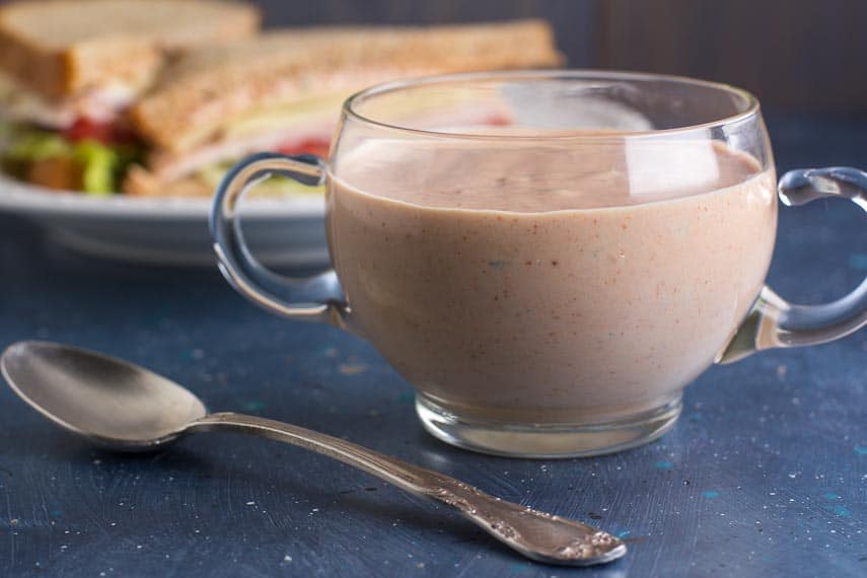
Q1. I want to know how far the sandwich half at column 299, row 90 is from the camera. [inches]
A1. 24.2 in

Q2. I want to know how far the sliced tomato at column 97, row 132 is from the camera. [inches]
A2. 25.0 in

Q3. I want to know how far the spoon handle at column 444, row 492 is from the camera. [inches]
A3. 14.5 in

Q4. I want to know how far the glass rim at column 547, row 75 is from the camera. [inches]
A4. 16.9 in

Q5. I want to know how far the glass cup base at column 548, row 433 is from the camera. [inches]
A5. 15.6 in

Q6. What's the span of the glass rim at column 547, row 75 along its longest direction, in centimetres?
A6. 9.4 cm

